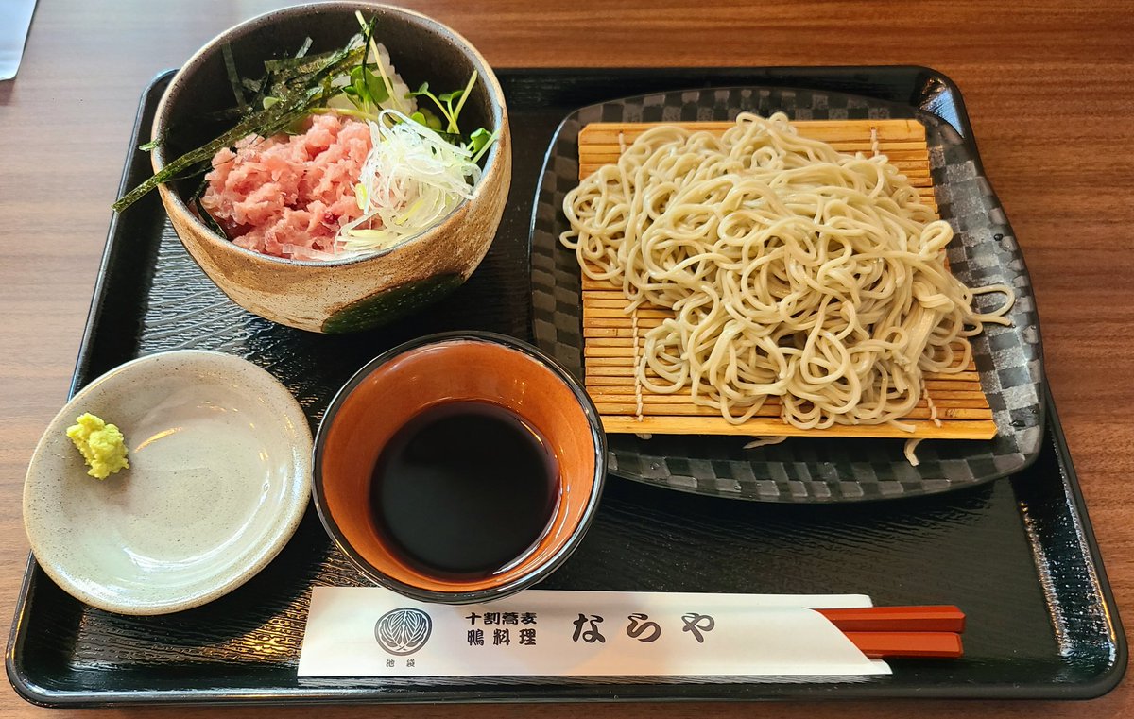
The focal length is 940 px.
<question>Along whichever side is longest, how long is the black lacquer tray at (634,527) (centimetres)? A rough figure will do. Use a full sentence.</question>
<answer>The estimate for the length of the black lacquer tray at (634,527) is 37 centimeters.</answer>
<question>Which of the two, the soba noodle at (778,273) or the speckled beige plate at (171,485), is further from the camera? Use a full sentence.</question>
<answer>In terms of distance to the camera, between the soba noodle at (778,273) and the speckled beige plate at (171,485) the larger belongs to the soba noodle.</answer>
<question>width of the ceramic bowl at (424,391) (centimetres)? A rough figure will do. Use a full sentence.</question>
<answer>The true width of the ceramic bowl at (424,391) is 10 centimeters.</answer>
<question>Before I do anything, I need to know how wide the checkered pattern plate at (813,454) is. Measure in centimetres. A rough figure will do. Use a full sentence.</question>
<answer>The span of the checkered pattern plate at (813,454) from edge to edge is 21 centimeters.</answer>
